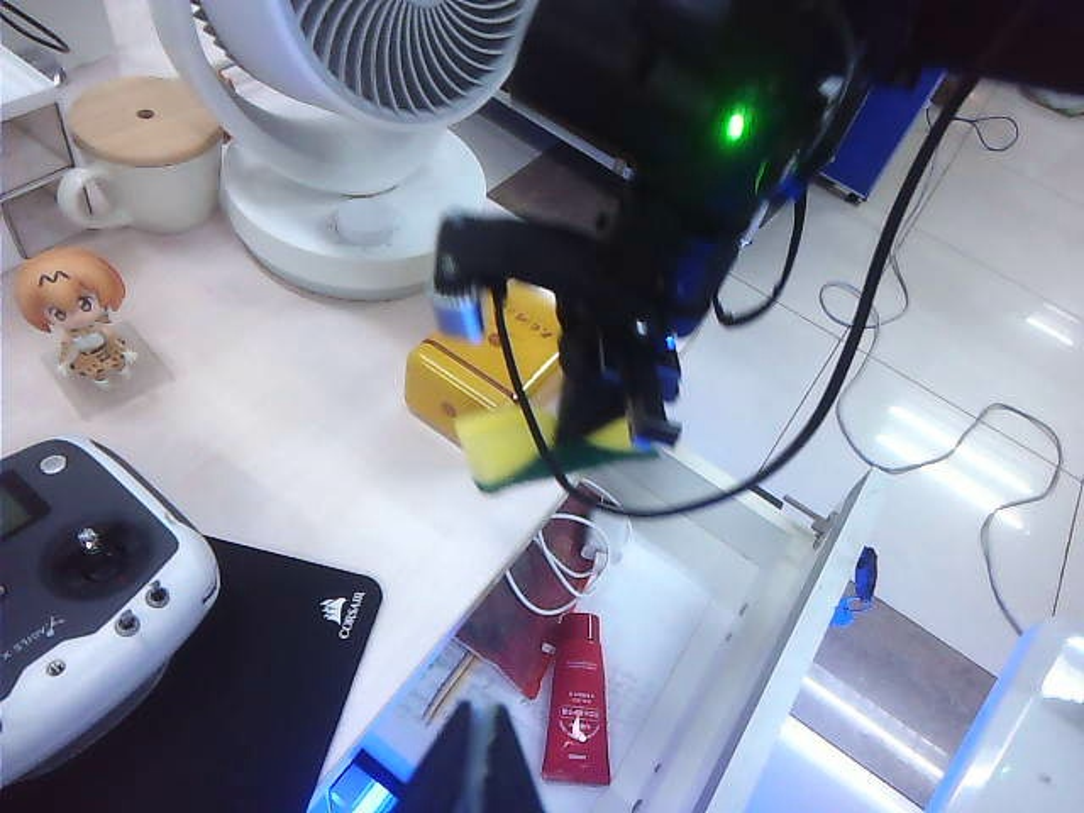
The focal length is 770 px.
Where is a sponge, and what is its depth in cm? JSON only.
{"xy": [527, 444], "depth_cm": 39.5}
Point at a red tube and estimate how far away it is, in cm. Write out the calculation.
Position in the image: (580, 720)
Opposite edges: (549, 699), (605, 699)
Apparent size = 605 - 549 = 56 px
Real size ≈ 4.4 cm
Depth = focal length × real size / apparent size = 770 × 4.4 / 56 = 60.5 cm
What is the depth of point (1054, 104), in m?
3.001
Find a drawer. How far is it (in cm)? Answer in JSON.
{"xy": [771, 663], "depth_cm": 53.8}
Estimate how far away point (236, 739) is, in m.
0.403
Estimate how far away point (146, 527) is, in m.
0.406
